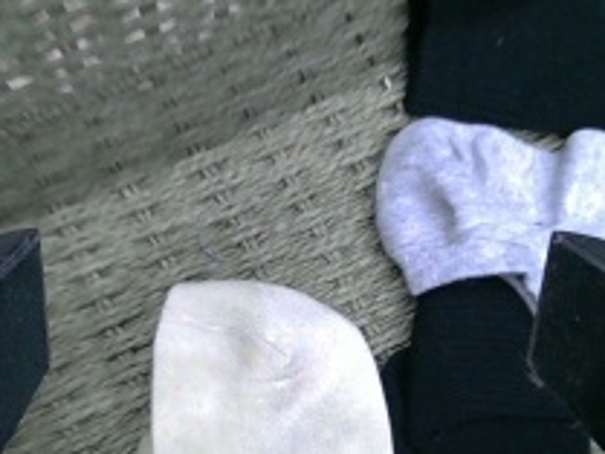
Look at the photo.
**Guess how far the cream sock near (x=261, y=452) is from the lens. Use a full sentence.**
In this image, the depth of the cream sock near (x=261, y=452) is roughly 0.185 metres.

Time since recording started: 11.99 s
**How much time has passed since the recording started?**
11.99 seconds have passed since the recording started.

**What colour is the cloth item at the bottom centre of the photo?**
Cream or off-white

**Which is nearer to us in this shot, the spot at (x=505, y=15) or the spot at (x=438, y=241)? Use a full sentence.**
Depth-wise, of the spot at (x=505, y=15) and the spot at (x=438, y=241), the nearer is the spot at (x=438, y=241).

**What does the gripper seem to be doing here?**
It seems to be reaching down to pick up a sock or similar piece of clothing from a woven surface.

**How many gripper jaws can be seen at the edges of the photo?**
Two

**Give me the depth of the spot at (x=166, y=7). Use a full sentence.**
The distance between the lens and the spot at (x=166, y=7) is 0.210 metres.

